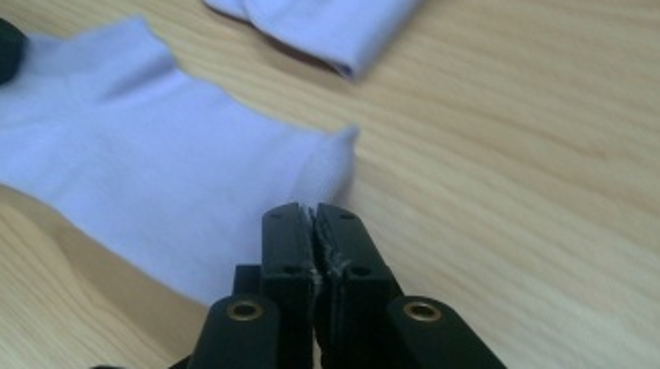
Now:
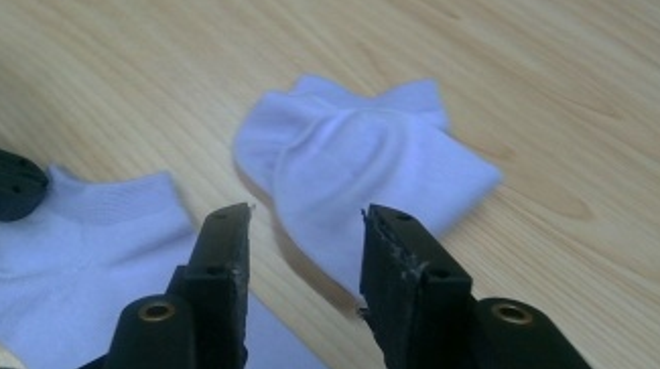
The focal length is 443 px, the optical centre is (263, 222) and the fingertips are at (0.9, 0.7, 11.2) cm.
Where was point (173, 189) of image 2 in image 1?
[149, 29]
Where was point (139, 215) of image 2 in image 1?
[119, 53]
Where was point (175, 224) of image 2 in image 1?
[156, 53]
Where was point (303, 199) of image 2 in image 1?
[276, 6]
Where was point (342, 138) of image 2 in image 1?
out of view
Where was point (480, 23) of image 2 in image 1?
out of view
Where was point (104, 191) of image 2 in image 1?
[81, 41]
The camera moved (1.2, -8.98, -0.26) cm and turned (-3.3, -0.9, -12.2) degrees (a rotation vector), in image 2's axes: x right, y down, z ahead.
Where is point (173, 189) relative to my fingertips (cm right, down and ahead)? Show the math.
Match in image 1: (149, 29)
Lens distortion: small
Corrected for the turn = (149, 29) rotated by (3.3, 0.9, 12.2) degrees = (200, -21)
Disparity in y = -21 - 189 = -210 px
Pixels from centre = -21 - 222 = -243 px
Depth = (focal length * move down - pixels from centre * move ahead) / disparity = (443 * (-8.98) - (-243) * (-0.26)) / (-210) = (-3978.14 - 63.18) / (-210) = -4041.32 / (-210) = 19.2 cm
Right of the camera = (x - centre x) * depth / focal length = (173 - 263) * 19.2 / 443 = -3.9 cm
Down from the camera = (y - centre y) * depth / focal length = (189 - 222) * 19.2 / 443 = -1.4 cm
From the fingertips = (right, down, depth) - fingertips = (-3.9, -1.4, 19.2) - (0.9, 0.7, 11.2) = (-4.8, -2.1, 8.0) cm
Between the fingers? no
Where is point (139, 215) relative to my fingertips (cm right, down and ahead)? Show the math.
Match in image 1: (119, 53)
Lens distortion: small
Corrected for the turn = (119, 53) rotated by (3.3, 0.9, 12.2) degrees = (165, -3)
Disparity in y = -3 - 215 = -218 px
Pixels from centre = -3 - 222 = -225 px
Depth = (focal length * move down - pixels from centre * move ahead) / disparity = (443 * (-8.98) - (-225) * (-0.26)) / (-218) = (-3978.14 - 58.5) / (-218) = -4036.64 / (-218) = 18.5 cm
Right of the camera = (x - centre x) * depth / focal length = (139 - 263) * 18.5 / 443 = -5.2 cm
Down from the camera = (y - centre y) * depth / focal length = (215 - 222) * 18.5 / 443 = -0.3 cm
From the fingertips = (right, down, depth) - fingertips = (-5.2, -0.3, 18.5) - (0.9, 0.7, 11.2) = (-6.1, -1.0, 7.3) cm
Between the fingers? no
